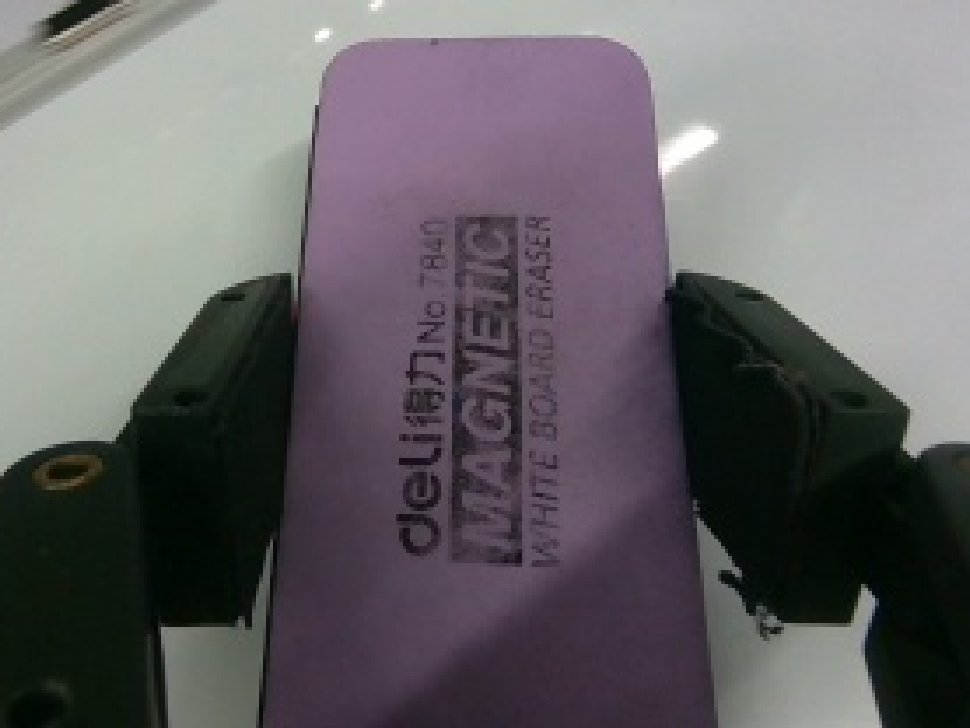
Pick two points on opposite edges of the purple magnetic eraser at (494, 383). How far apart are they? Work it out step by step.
Physical size ≈ 4.4 cm
Edges: (295, 383), (674, 383)
Apparent size = 674 - 295 = 379 px
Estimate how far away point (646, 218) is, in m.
0.095
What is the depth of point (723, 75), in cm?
14.6
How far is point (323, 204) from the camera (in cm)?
9.9
